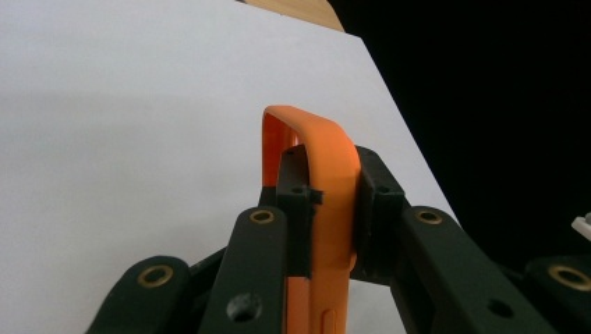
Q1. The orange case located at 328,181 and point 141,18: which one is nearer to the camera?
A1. orange case located at 328,181

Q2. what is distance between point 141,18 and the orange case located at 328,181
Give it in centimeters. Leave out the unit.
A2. 23.3

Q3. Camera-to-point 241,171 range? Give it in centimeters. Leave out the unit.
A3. 23.9

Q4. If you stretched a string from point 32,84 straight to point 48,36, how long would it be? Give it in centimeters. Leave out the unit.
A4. 3.7

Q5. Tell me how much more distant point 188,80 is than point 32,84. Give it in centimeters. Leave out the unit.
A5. 7.3

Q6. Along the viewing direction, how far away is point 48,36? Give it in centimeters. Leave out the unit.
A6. 18.4

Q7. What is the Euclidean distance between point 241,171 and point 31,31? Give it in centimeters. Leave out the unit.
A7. 15.5

